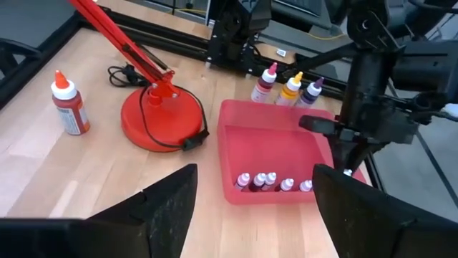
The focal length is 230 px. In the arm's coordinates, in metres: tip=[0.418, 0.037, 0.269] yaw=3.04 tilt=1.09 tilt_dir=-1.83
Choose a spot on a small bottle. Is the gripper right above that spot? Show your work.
Small bottle: pixel (67, 99)
Spot straight below the gripper: below the picture
Error right in the picture ≈ -0.198 m
Error up in the picture ≈ 0.188 m
Picture right, in the arm's axes = (cos(yaw), sin(yaw)) = (cos(3.04), sin(3.04)) = (-0.995, 0.101)
Picture up, in the arm's axes = (-sin(yaw), cos(yaw)) = (-0.101, -0.995)
Move = error right * picture right + error up * picture up = -0.198 * (-0.995, 0.101) + 0.188 * (-0.101, -0.995) = (0.178, -0.207) m
New position = tip + move = (0.418, 0.037) + (0.178, -0.207) = (0.596, -0.170) m
Distance to move = sqrt(0.178^2 + (-0.207)^2) = 0.273 m
Lined up (within 0.02 m)? 0.273 >= 0.02, so no
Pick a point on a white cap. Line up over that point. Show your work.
White cap: pixel (244, 178)
Spot straight below the gripper: below the picture
Error right in the picture ≈ 0.078 m
Error up in the picture ≈ 0.133 m
Picture right, in the arm's axes = (cos(yaw), sin(yaw)) = (cos(3.04), sin(3.04)) = (-0.995, 0.101)
Picture up, in the arm's axes = (-sin(yaw), cos(yaw)) = (-0.101, -0.995)
Move = error right * picture right + error up * picture up = 0.078 * (-0.995, 0.101) + 0.133 * (-0.101, -0.995) = (-0.091, -0.124) m
New position = tip + move = (0.418, 0.037) + (-0.091, -0.124) = (0.327, -0.087) m
Distance to move = sqrt((-0.091)^2 + (-0.124)^2) = 0.154 m
Lined up before the move (within 0.02 m)? 0.154 >= 0.02, so no
